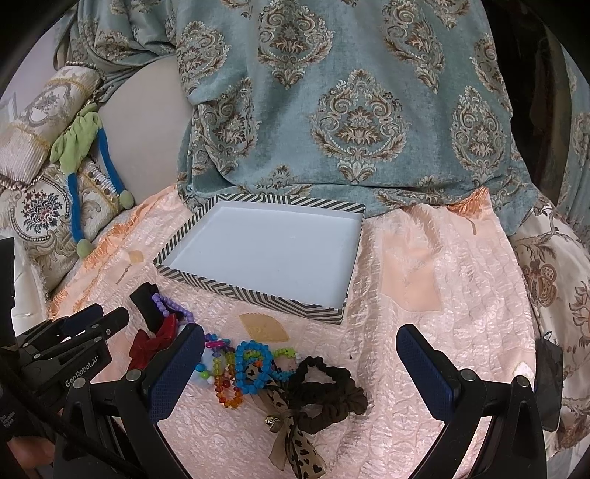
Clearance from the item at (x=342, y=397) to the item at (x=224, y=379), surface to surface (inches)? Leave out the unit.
2.1

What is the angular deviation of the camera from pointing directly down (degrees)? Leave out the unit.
51

